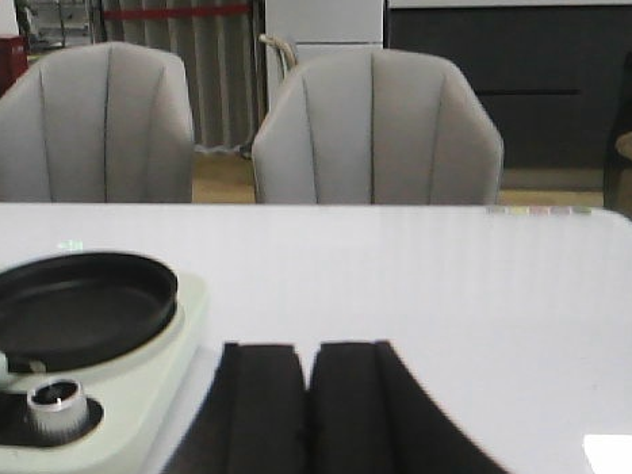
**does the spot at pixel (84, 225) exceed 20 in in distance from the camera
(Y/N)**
Y.

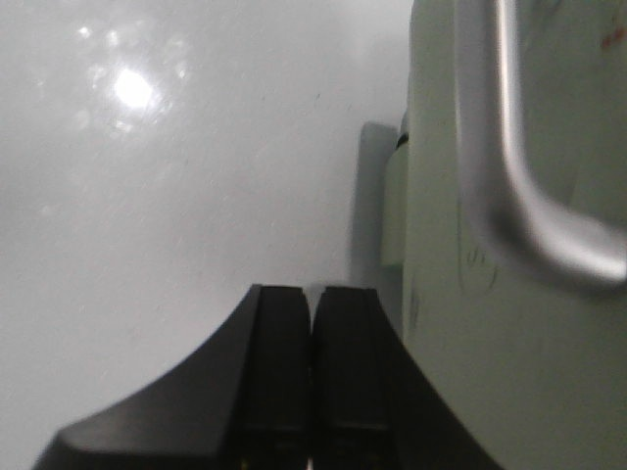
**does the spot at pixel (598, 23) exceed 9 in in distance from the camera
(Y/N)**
N.

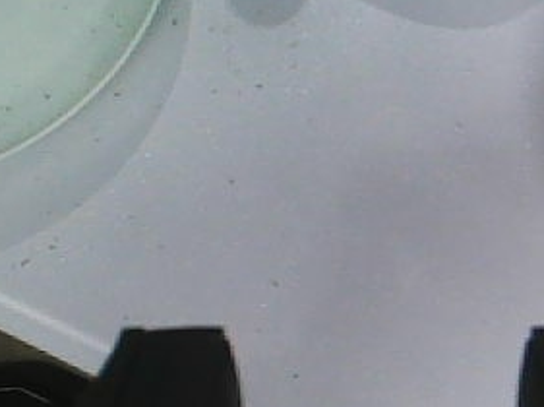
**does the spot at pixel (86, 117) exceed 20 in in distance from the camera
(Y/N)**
N.

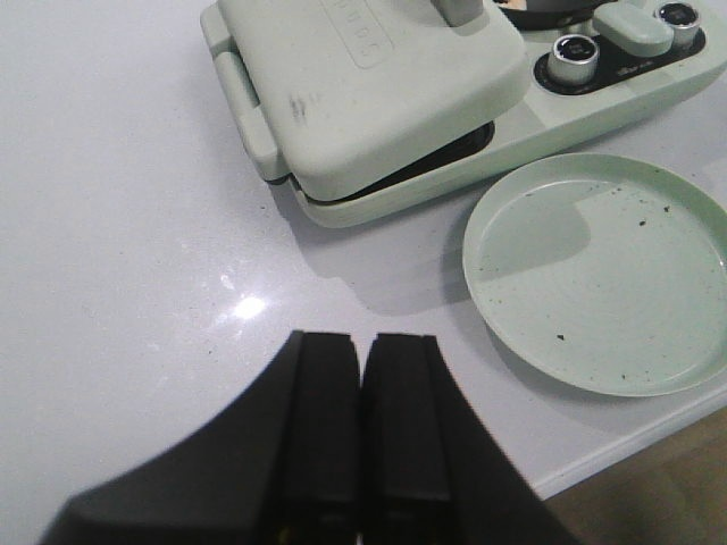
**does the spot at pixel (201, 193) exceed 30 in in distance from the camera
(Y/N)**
N.

